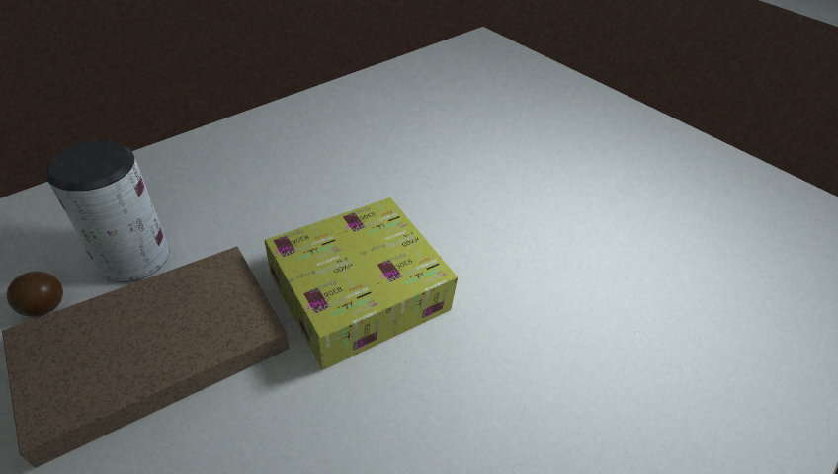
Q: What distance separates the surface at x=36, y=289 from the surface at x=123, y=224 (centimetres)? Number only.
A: 8.9
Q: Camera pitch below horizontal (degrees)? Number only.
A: 45
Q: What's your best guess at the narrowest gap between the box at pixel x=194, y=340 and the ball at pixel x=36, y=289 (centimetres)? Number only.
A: 1.3
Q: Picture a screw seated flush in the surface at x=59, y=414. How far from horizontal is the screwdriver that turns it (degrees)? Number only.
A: 90
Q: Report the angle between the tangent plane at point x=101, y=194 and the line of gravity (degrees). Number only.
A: 0
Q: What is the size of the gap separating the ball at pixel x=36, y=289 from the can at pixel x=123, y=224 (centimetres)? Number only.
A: 3.1
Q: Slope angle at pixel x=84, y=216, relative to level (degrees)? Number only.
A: 90
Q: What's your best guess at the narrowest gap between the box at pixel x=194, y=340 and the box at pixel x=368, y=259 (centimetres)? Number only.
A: 1.6
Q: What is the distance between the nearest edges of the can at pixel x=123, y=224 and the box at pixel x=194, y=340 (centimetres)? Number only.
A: 2.3
